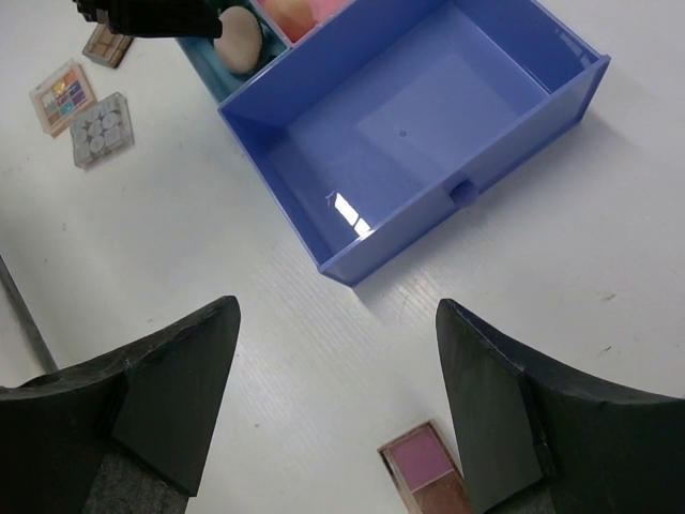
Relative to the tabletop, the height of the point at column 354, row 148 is 0 mm.
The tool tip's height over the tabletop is 187 mm.
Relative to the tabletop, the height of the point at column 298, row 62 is 60 mm.
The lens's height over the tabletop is 328 mm.
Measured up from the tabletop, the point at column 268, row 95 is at 52 mm.
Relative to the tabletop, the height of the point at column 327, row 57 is 44 mm.
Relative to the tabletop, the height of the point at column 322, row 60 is 45 mm.
